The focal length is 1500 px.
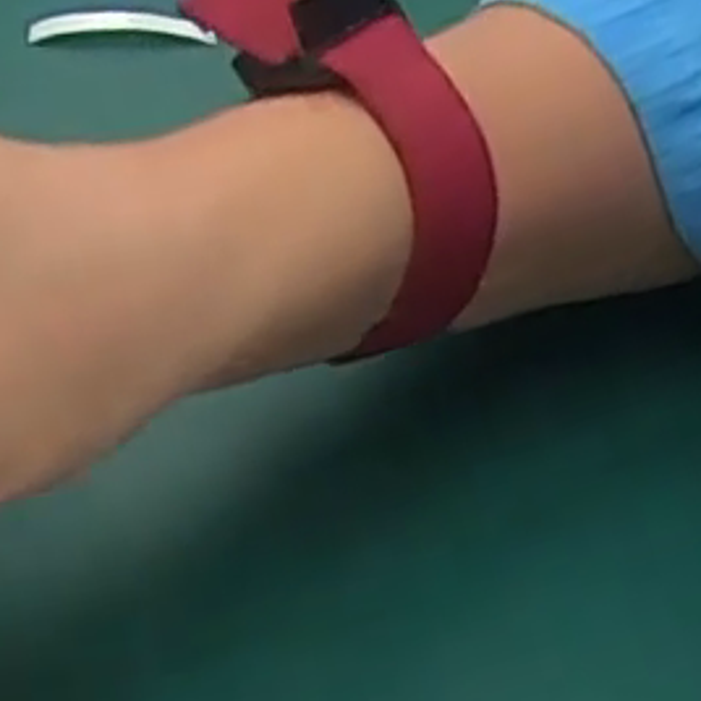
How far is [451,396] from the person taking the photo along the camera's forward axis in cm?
30.5

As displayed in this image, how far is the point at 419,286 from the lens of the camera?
247mm

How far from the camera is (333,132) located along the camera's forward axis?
231 mm

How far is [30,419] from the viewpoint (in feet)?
0.635

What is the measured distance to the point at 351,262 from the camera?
0.225 m

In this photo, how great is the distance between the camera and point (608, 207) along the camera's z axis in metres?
0.269

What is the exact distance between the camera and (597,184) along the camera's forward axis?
0.266 metres

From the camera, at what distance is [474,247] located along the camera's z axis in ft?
0.813

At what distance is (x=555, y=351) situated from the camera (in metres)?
0.308
